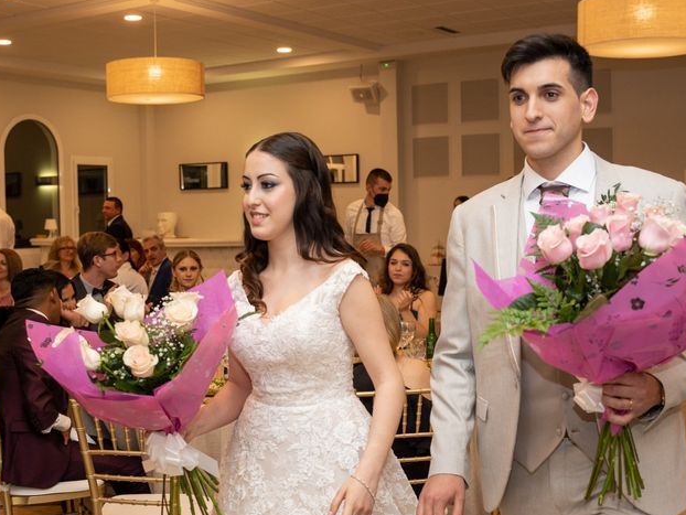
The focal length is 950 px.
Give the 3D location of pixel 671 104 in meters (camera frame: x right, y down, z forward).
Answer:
(4.23, -1.97, 12.19)

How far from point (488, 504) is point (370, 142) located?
39.2 ft

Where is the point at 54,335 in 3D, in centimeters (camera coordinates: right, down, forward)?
(-69, 19, 227)

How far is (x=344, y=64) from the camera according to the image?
13736mm

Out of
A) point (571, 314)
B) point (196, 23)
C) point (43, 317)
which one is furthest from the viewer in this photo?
point (196, 23)

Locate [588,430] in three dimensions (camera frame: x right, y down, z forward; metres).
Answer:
(0.54, 0.38, 2.10)

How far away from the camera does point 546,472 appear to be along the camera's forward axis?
2149 millimetres

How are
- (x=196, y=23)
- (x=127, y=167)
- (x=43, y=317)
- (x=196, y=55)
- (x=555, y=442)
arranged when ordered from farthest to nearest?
(x=127, y=167) → (x=196, y=55) → (x=196, y=23) → (x=43, y=317) → (x=555, y=442)

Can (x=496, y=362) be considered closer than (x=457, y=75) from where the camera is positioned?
Yes

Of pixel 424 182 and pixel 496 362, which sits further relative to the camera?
pixel 424 182

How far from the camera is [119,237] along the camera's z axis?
435 inches

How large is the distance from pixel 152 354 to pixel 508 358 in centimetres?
83

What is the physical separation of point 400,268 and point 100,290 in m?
2.10

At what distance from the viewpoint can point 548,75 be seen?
2165 millimetres

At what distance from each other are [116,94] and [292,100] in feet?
19.4

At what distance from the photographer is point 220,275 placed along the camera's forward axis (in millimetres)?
2347

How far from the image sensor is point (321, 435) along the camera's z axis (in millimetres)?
2607

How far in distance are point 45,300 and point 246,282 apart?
2197mm

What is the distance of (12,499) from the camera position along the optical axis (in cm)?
424

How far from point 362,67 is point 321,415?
11809mm

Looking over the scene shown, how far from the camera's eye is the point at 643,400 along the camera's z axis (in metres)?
1.91

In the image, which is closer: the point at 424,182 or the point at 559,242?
the point at 559,242

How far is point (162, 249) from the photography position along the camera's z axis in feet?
30.8
